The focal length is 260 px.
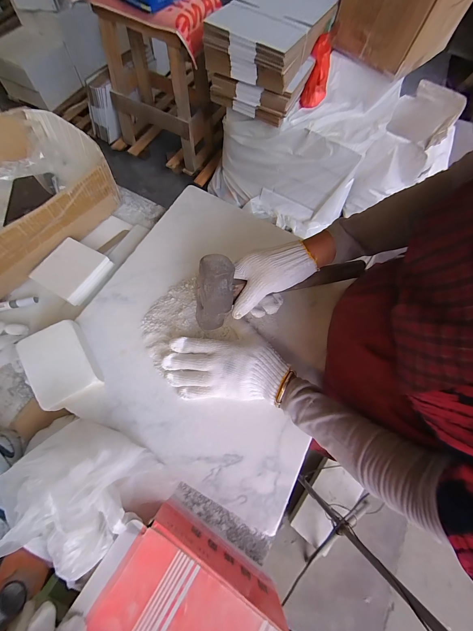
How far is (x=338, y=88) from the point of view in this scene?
1094 millimetres

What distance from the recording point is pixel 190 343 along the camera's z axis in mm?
385

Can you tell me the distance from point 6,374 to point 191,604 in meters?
0.419

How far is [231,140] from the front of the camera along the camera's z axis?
1199 mm

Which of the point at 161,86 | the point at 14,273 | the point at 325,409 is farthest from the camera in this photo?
the point at 161,86

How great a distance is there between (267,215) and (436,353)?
137.5 centimetres

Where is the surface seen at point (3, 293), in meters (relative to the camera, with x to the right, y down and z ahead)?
(-0.412, -0.038, 0.454)

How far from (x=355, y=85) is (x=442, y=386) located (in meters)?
1.412

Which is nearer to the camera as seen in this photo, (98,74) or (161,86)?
(98,74)

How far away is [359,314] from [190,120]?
1.405 metres

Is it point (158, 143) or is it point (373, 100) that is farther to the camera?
point (158, 143)

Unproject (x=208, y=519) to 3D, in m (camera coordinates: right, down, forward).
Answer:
(-0.041, 0.302, 0.380)

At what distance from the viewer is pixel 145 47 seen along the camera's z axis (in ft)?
4.448

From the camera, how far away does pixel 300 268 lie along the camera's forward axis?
1.049ft

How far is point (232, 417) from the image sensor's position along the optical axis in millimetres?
391

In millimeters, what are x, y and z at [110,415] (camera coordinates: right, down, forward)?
(-183, 145, 373)

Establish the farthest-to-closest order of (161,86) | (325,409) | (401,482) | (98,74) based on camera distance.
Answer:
(161,86) > (98,74) > (325,409) > (401,482)

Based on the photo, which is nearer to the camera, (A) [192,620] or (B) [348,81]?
(A) [192,620]

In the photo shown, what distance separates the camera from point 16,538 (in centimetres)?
24.3

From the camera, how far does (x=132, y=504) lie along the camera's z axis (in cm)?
33.2

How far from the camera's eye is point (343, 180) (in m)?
1.120

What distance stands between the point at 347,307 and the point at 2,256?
0.539m

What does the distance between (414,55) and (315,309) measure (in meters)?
1.201
